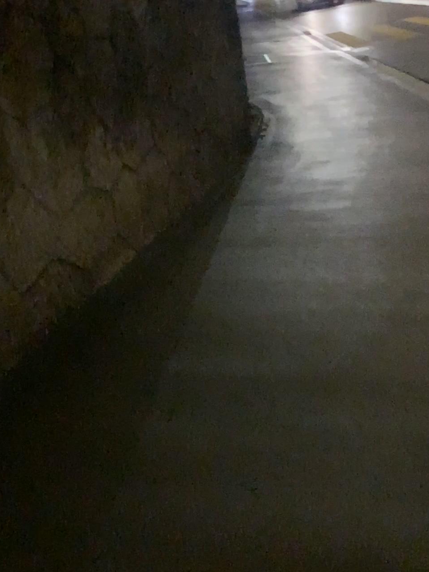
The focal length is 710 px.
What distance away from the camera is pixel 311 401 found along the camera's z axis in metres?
2.62

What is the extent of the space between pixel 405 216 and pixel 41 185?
2.22 metres

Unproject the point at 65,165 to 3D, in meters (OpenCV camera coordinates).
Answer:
(-0.74, -0.60, 3.56)

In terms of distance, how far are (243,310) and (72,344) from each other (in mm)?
815

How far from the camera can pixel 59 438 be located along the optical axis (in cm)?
260

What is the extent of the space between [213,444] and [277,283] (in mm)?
1373

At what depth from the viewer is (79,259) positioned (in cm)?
370

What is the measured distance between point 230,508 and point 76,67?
2462mm

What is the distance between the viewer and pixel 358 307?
330 centimetres

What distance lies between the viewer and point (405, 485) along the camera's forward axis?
2136 millimetres

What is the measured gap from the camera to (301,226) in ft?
14.4

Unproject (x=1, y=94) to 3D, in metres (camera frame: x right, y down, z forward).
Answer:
(-0.91, -0.82, 3.07)

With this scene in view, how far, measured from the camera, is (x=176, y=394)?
278 cm

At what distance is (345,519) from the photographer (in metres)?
2.04

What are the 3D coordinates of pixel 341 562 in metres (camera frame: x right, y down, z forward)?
(0.34, 0.74, 1.89)

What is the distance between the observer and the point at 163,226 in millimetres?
4667

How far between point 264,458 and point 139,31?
3.02 metres
